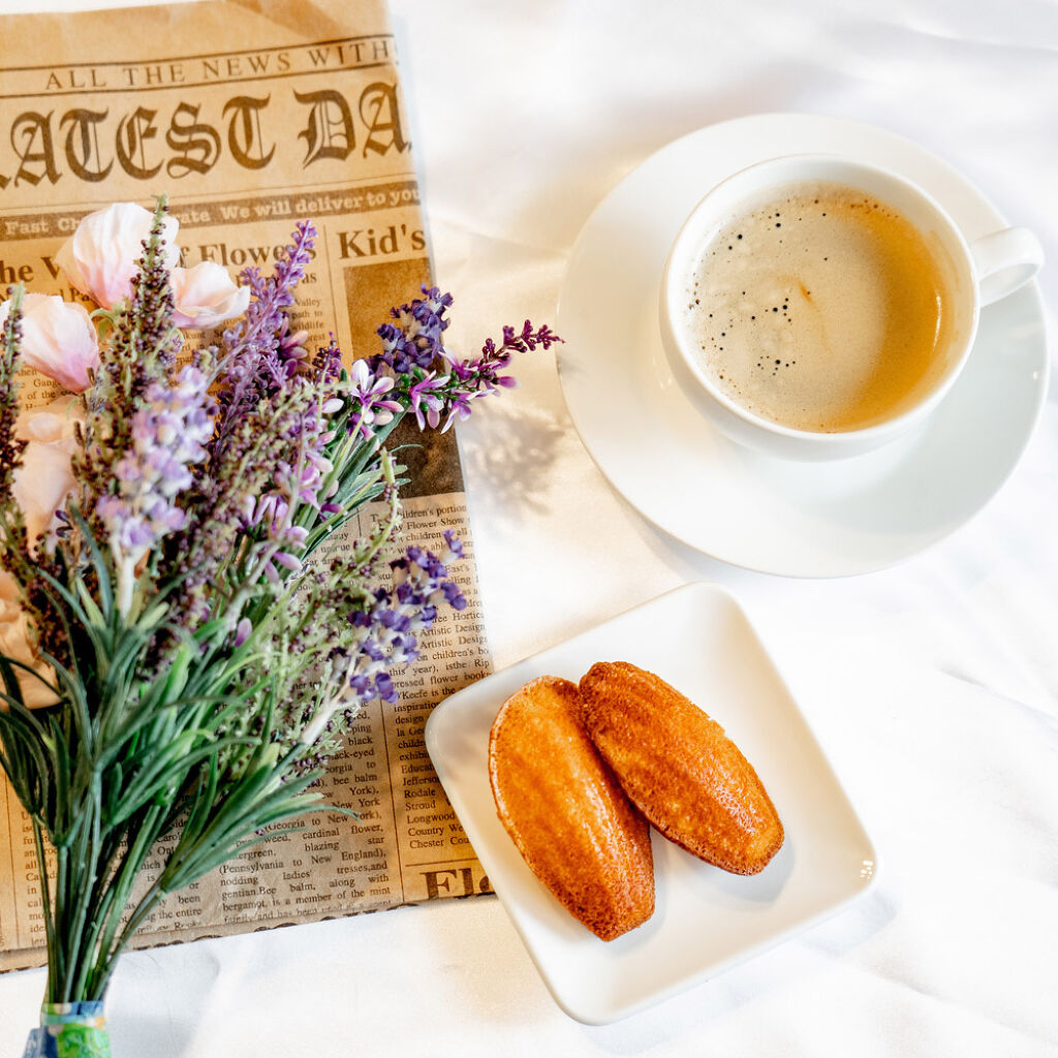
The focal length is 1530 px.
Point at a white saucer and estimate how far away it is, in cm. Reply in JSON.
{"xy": [743, 478], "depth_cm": 47.4}
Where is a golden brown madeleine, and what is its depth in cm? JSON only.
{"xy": [569, 809], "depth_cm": 45.4}
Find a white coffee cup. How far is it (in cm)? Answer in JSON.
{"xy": [891, 189], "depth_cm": 45.1}
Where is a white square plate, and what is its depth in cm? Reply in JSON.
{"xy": [684, 882], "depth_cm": 47.6}
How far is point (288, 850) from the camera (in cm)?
48.3
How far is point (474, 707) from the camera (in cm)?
47.7
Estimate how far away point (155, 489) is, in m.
0.365
